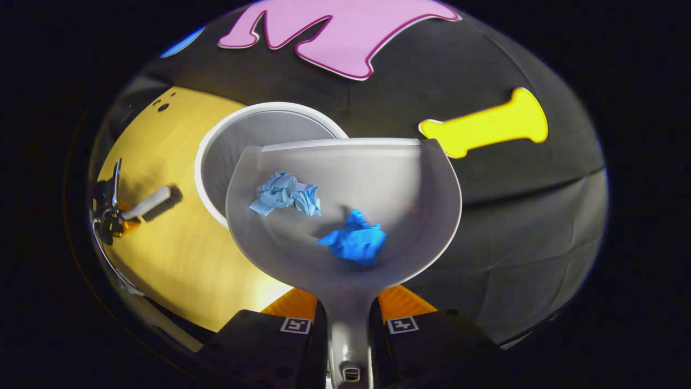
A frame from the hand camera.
Measured from the camera, the closer of the point at (489,239) and the dark blue wad at (353,243) is the dark blue wad at (353,243).
As far as I can tell, the grey dustpan at (431,178) is 6.5 inches from the camera.
Out of the point at (404,304) and the point at (288,214), the one further from the camera is the point at (288,214).
Seen from the camera, the pale blue wad at (285,193) lies at a depth of 6.3 inches.
From where the picture was taken, the point at (262,118) is about 9.4 inches away.
Looking at the point at (325,75) and the point at (341,207), the one further back is the point at (325,75).
The point at (274,75) appears at a camera distance of 11.6 inches.
